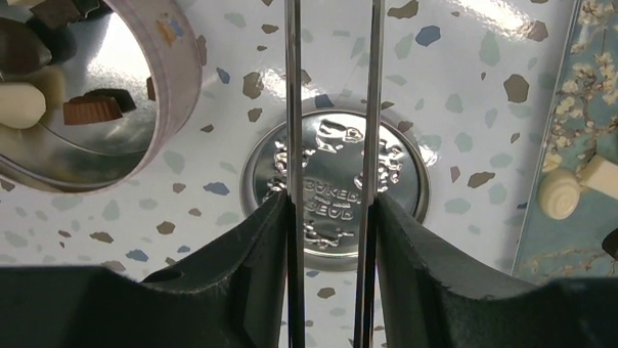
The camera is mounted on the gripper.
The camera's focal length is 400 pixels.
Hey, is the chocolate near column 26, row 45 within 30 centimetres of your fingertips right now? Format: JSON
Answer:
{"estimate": true}
